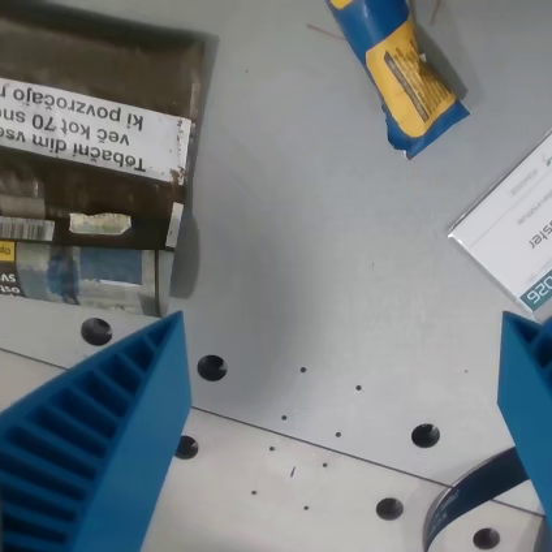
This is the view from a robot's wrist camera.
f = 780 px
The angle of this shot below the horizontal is 69°.
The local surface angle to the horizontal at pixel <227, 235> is 0°.
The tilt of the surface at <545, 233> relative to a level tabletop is 1°.
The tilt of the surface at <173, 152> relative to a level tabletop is 6°.
